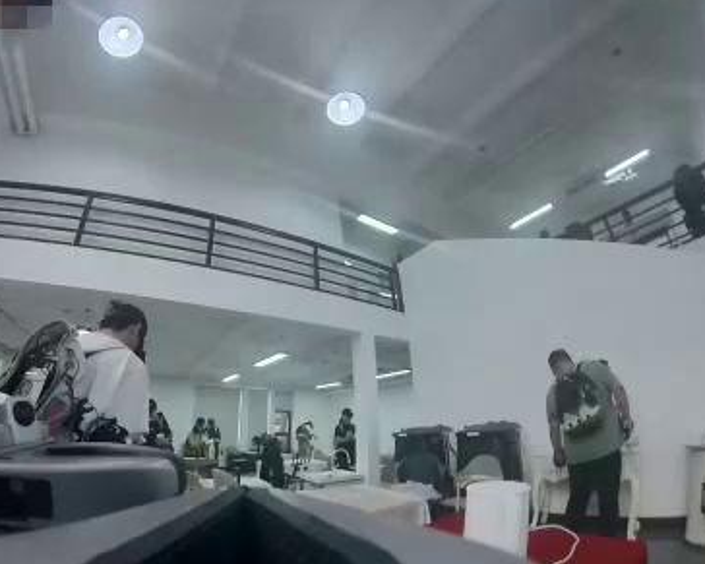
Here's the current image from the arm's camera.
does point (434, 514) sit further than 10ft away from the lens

No.

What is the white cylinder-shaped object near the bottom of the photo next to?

It is next to a red surface, with a white cord beside it.

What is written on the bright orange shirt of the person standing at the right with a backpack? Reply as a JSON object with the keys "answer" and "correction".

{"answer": null, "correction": "The shirt is a dull grey-green, not bright orange, and no writing can be made out on it."}

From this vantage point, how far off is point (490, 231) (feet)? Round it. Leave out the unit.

22

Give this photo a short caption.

People working in a bright two-level room

